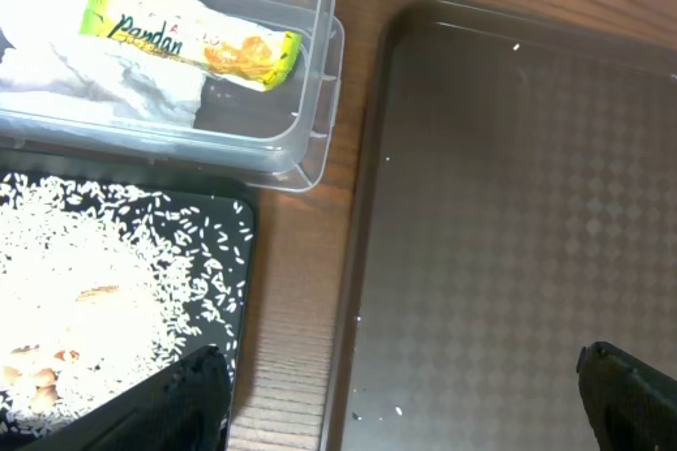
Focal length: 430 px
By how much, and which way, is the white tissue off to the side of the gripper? 20.9 centimeters left
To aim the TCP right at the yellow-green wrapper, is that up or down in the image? up
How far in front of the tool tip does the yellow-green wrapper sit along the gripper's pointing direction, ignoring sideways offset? about 24.7 centimeters
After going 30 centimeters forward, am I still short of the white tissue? nope
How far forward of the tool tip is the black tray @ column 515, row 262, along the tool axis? about 21.1 centimeters
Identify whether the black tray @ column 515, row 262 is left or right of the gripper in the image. right
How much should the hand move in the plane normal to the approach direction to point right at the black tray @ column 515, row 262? 9.0 centimeters right; 10.5 centimeters down
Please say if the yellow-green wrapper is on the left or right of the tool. left
